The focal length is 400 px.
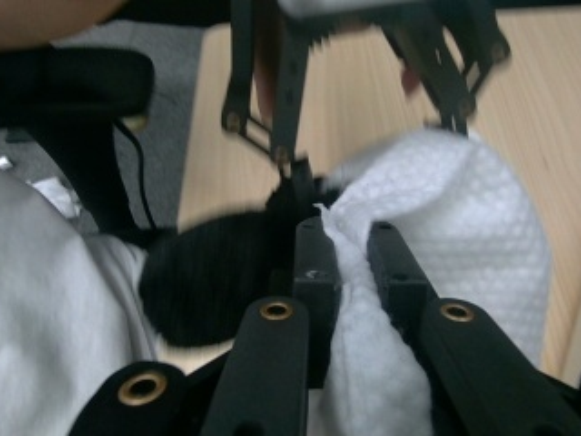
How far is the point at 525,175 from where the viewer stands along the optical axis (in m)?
0.359

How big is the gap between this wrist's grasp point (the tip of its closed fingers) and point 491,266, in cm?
5.1

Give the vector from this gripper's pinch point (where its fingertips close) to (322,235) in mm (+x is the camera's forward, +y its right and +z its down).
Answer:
(-12, -4, -2)

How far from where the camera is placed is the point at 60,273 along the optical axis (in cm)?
38.6

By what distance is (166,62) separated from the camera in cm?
145.0

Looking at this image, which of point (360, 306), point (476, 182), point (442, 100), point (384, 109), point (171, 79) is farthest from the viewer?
point (171, 79)

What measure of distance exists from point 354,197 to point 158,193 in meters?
1.131

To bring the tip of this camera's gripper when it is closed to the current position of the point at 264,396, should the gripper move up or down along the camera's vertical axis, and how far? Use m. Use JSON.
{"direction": "down", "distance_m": 0.017}

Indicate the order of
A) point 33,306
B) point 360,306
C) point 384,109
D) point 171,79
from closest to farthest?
point 360,306
point 33,306
point 384,109
point 171,79

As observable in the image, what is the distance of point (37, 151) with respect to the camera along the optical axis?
1274 millimetres

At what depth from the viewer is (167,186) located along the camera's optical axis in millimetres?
1186

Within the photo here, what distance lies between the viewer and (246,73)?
14.9 cm

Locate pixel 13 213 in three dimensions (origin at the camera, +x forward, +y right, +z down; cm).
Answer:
(37.9, -26.1, -0.4)

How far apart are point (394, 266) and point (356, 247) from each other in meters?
0.022

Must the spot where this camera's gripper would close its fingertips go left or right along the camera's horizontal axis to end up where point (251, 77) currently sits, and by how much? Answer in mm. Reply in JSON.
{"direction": "left", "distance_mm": 27}

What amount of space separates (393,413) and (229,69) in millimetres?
448

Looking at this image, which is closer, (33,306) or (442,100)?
(442,100)

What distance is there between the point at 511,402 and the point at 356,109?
38.8 cm

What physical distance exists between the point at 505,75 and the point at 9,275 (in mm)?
530

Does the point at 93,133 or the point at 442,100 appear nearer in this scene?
the point at 442,100

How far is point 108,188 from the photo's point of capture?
0.531m

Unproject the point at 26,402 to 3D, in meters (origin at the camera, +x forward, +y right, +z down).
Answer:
(0.317, -0.209, 0.146)

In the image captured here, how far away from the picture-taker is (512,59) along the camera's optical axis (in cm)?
43.4

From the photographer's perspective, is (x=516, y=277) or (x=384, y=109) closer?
(x=516, y=277)

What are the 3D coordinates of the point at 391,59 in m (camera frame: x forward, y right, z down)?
(0.444, 0.115, -0.181)

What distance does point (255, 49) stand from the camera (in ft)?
0.498
